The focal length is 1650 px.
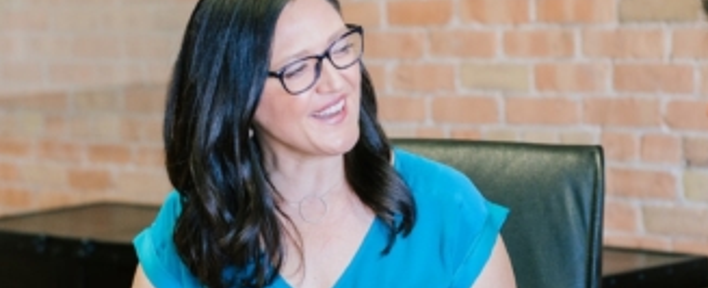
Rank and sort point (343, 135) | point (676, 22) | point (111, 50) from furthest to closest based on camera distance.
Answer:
point (111, 50), point (676, 22), point (343, 135)

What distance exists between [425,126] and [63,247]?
0.83 meters

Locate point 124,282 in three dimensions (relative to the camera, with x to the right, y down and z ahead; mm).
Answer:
(-480, 290, 3449)

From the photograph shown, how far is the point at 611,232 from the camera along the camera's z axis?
10.9 feet

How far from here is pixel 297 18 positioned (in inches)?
80.5

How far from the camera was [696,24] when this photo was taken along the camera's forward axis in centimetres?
312

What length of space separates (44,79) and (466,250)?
234cm

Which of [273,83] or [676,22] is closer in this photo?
[273,83]

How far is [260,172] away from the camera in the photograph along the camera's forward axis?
7.05 ft

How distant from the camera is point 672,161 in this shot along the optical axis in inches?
126

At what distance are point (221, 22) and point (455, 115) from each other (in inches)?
61.3

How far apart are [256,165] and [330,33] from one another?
0.69 feet

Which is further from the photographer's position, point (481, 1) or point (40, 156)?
point (40, 156)

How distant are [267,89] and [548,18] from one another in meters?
1.40

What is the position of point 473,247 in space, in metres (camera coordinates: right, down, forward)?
(0.15, 0.13, 2.11)

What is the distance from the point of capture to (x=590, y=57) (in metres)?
3.29

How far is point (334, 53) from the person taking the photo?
2.06m

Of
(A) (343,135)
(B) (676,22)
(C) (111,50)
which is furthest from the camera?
(C) (111,50)

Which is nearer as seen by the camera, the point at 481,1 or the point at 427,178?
the point at 427,178

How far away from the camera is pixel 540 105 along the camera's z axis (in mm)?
3383

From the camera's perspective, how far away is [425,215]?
216cm

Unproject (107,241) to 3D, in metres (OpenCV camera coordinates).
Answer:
(-0.52, 0.21, 3.47)

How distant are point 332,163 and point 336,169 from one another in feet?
0.05
